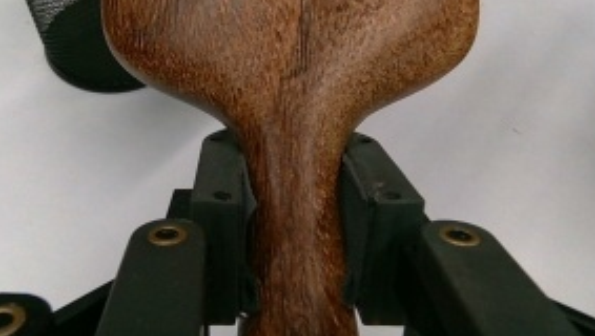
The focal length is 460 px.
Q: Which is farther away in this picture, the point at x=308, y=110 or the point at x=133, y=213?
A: The point at x=133, y=213.
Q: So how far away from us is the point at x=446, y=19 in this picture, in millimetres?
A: 94 mm.
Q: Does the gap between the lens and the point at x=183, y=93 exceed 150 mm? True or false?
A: False.
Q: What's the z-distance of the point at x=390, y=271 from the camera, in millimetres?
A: 78 mm.
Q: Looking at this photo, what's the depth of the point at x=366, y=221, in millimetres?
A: 76 mm.
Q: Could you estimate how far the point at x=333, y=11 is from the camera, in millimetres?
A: 89 mm.
